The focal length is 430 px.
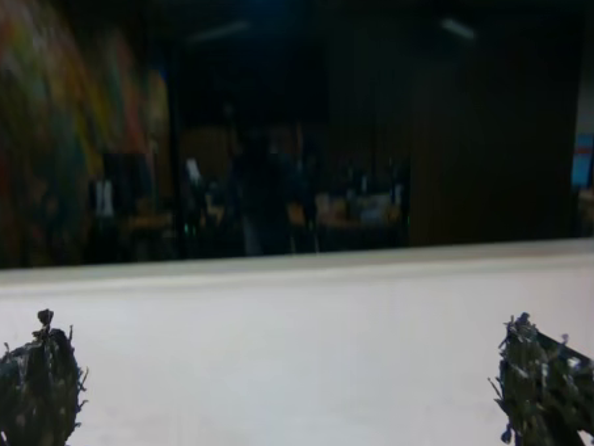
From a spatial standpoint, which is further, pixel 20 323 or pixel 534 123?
pixel 534 123

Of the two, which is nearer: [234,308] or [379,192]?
[234,308]

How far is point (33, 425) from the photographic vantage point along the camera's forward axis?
0.08m

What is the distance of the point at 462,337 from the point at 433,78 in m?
0.41

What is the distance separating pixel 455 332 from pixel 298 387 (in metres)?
0.26

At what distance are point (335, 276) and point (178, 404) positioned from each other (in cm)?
30.8

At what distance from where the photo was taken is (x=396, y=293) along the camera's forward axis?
0.64 metres

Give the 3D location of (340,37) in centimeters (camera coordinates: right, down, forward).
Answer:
(6.8, -29.5, 67.5)

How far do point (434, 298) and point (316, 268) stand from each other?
185 millimetres

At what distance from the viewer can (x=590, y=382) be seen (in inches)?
2.74

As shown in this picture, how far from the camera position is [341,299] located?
25.08 inches

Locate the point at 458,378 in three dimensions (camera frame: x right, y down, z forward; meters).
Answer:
(0.253, 0.244, 0.677)

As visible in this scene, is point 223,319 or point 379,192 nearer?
point 223,319

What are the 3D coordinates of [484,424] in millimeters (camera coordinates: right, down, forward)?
(302, 325, 697)

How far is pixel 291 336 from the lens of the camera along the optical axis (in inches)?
25.18

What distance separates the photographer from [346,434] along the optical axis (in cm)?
67.8

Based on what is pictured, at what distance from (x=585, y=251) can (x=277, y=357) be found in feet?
1.62

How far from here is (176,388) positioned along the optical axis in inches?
25.04

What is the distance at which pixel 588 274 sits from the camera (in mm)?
655

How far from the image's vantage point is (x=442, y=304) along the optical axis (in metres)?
0.65

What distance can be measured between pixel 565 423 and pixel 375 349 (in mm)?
611
